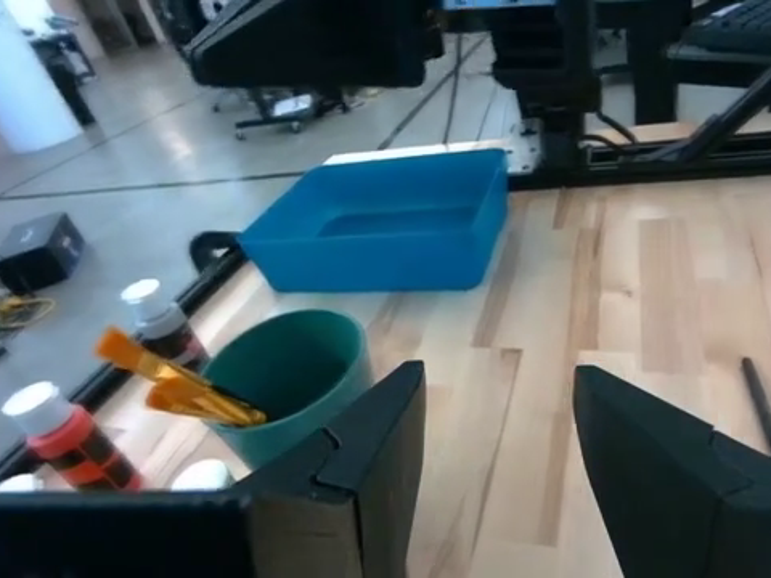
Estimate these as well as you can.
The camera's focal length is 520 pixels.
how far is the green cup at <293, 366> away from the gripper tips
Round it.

I estimate 0.21 m.

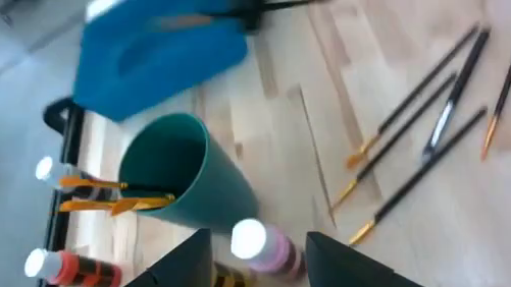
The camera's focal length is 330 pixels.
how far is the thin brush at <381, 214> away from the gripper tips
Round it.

I estimate 0.20 m.

